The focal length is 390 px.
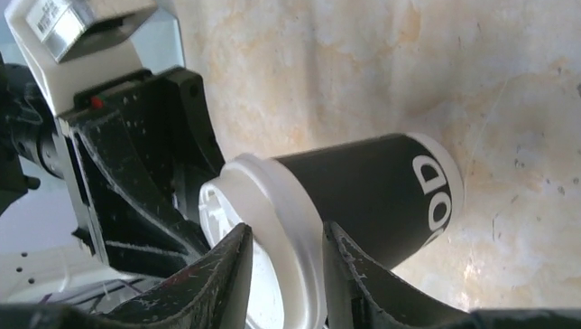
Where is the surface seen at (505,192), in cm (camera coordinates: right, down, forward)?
(10.4, 1.4, 18.4)

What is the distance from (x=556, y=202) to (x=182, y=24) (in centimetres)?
49.8

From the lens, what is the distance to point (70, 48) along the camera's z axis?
17.4 centimetres

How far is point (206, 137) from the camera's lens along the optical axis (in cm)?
23.6

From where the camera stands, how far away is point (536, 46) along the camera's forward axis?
154 mm

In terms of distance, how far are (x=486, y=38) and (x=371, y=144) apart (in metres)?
0.073

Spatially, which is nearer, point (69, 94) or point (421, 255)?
point (69, 94)

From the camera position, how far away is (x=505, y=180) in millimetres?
183

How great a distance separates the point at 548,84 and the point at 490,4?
4.2 centimetres

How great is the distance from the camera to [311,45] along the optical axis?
0.954 ft

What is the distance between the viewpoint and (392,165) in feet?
0.630

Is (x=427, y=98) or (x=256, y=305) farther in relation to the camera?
(x=427, y=98)

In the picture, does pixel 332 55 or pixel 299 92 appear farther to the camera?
pixel 299 92

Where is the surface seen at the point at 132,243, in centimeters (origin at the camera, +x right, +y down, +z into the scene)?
(-8.9, 4.5, 22.0)

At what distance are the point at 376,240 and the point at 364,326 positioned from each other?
0.110 metres

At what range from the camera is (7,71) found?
228 mm

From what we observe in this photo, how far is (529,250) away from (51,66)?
0.241 metres

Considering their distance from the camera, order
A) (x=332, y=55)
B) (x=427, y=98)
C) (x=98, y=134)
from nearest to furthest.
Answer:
(x=98, y=134) → (x=427, y=98) → (x=332, y=55)

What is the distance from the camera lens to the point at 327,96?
0.291 metres

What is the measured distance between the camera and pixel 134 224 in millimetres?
220

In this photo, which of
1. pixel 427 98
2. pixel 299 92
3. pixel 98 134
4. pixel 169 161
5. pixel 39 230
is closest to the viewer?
pixel 98 134

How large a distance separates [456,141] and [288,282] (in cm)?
11.6

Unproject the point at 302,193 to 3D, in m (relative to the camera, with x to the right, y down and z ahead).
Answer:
(0.005, 0.012, 0.161)
